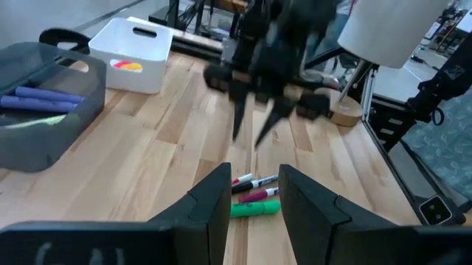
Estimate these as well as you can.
Is the gripper going to be short of the green marker located at [253, 209] even after moving 0.095 m in the direction it points? Answer: Yes
Is the gripper going to be short of the red marker located at [259, 195] even after moving 0.17 m in the direction it points? Answer: Yes
Which direction, up or down in its own view, must the hand go to point right at the red marker located at [259, 195]? Reply in plain English. Answer: It has to go down to point at the red marker located at [259, 195].
The red marker located at [259, 195] is on the left or the right of the end effector? Reply in plain English. Answer: right
How should the TCP move vertically in its camera image, up or down, to point straight at the green marker located at [253, 209]? Reply in plain English. Answer: It's down.
